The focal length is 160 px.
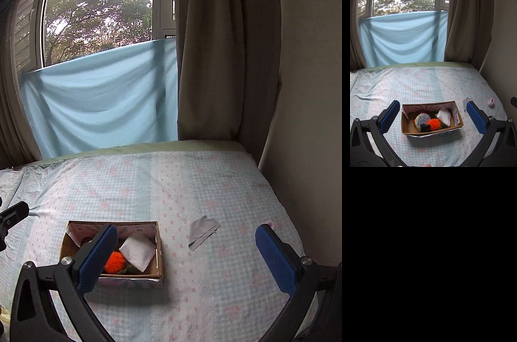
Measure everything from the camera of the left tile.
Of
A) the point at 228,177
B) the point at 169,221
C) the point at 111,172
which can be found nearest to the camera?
the point at 169,221

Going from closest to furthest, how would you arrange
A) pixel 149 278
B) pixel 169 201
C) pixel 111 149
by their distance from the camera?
pixel 149 278, pixel 169 201, pixel 111 149

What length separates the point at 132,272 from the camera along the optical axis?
395 mm

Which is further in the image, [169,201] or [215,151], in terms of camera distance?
[215,151]

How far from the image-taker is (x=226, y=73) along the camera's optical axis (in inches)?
26.27

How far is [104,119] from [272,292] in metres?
1.275

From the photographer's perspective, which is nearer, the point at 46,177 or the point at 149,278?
the point at 149,278

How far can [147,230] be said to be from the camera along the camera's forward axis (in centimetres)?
47.0

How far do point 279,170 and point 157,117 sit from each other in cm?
84.7

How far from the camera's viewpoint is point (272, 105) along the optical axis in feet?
2.389

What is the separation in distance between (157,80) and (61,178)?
0.809 meters

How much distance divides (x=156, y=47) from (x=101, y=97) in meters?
0.476

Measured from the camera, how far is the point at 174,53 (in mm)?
811

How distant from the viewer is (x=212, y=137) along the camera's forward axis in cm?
93.9

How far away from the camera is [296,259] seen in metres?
0.056

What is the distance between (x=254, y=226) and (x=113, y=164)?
0.697 m

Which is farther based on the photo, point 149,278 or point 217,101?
point 217,101

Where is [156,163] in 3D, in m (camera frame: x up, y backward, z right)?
(0.037, -0.787, -0.070)

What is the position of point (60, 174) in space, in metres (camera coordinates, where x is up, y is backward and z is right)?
(-0.013, -0.783, -0.640)

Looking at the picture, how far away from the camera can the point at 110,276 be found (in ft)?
1.057

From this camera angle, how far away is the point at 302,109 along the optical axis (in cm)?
51.8

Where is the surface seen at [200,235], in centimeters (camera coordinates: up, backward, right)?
(-21.0, -49.8, 9.3)

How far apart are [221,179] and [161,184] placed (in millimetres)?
258
